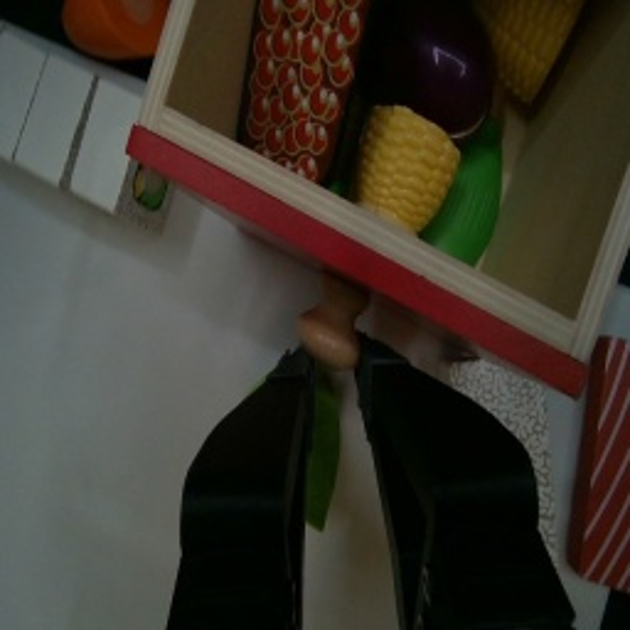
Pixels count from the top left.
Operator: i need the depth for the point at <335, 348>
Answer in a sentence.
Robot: It's 12.5 centimeters away.
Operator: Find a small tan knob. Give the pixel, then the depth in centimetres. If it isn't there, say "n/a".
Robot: <328, 330>, 12.5 centimeters
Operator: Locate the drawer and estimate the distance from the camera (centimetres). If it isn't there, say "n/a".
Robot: <372, 235>, 9.5 centimeters
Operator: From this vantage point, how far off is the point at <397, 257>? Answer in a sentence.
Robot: The camera is 9.5 centimeters from the point at <397, 257>.
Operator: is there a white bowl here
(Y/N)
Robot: N
